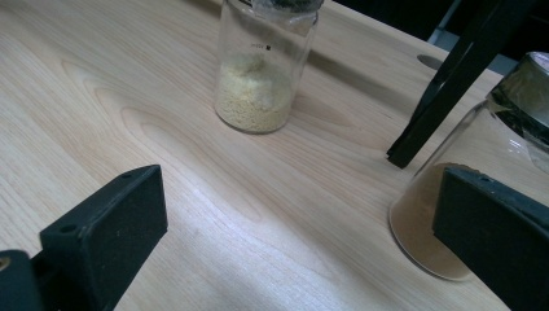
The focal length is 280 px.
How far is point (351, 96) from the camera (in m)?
0.27
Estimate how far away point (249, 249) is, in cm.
14.2
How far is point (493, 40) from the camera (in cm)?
14.3
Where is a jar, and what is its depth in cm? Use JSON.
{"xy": [267, 26], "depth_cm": 15.0}
